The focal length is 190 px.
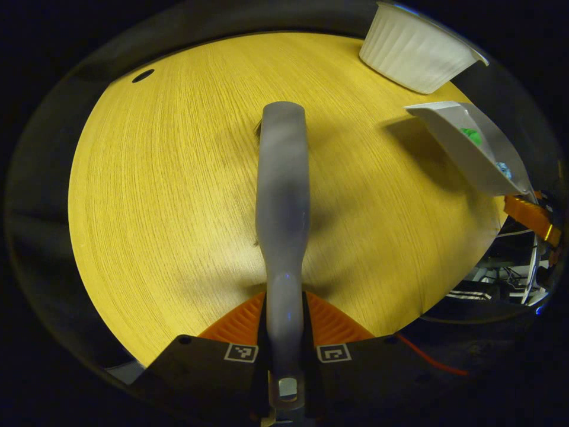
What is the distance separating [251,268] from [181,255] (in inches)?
2.25

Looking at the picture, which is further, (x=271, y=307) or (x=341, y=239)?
(x=341, y=239)

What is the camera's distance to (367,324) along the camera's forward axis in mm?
138

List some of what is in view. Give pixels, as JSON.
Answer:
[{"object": "grey broom", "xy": [281, 201]}, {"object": "bin", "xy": [418, 50]}, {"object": "dustpan", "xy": [471, 151]}]

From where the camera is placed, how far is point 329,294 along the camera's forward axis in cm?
13.9

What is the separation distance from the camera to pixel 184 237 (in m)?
0.133

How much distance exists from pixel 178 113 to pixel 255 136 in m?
0.096

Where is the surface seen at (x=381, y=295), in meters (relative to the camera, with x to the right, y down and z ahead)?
(0.088, 0.085, 0.142)

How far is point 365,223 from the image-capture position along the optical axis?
149 mm

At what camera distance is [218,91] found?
15.9 centimetres

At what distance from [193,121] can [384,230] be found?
0.699 feet

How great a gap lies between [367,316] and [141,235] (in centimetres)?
21.8

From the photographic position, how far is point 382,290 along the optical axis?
0.142 metres

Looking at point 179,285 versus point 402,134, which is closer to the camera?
point 179,285

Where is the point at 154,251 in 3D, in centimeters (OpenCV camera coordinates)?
(-10.7, 3.5, 12.7)

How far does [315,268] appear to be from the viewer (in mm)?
142

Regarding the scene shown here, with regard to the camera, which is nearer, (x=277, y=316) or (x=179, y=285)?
(x=277, y=316)

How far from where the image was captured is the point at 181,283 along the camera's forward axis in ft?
0.415
